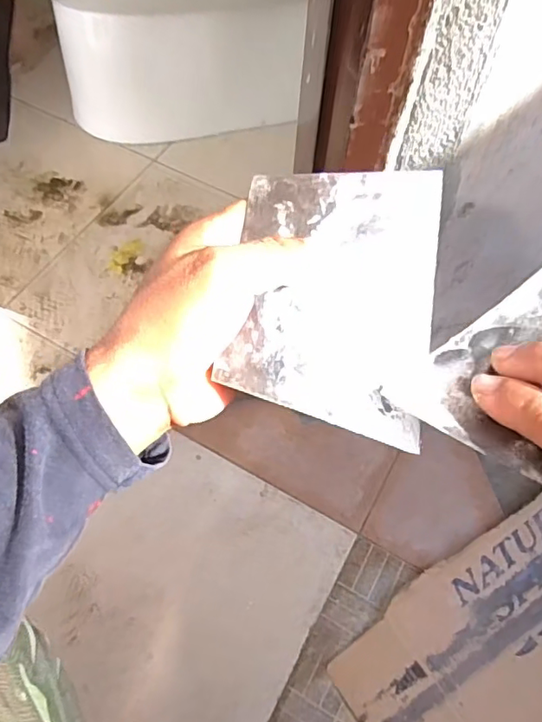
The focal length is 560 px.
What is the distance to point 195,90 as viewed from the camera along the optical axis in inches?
41.89

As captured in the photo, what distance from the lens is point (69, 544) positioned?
29.4 centimetres

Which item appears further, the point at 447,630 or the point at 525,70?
the point at 447,630

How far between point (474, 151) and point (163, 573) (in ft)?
2.01

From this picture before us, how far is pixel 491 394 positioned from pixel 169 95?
1.03m

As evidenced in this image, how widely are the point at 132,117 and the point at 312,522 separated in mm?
833

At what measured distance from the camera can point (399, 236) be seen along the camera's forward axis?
0.929 feet

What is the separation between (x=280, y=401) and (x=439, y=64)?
261mm

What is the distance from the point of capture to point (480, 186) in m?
0.48

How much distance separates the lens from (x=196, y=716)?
65.5 cm

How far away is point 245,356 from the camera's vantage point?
0.26 metres

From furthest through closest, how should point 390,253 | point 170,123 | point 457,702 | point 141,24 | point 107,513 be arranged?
point 170,123 → point 141,24 → point 107,513 → point 457,702 → point 390,253

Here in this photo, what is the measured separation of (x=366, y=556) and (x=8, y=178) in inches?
36.10

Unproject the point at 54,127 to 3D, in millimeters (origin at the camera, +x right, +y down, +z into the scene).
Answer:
(-445, -478, 1148)

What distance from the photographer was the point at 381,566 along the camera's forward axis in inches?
29.47

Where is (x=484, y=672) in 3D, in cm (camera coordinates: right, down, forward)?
(26.3, 38.3, 68.9)

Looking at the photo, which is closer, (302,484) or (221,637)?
(221,637)

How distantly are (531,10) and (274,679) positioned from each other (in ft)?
2.31

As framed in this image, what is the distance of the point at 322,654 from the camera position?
69.6cm

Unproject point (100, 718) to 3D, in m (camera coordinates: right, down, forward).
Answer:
(-0.197, 0.414, 0.649)

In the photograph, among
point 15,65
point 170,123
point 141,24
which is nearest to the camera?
point 141,24

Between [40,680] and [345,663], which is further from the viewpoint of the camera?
[345,663]

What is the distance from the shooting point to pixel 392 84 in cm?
37.1
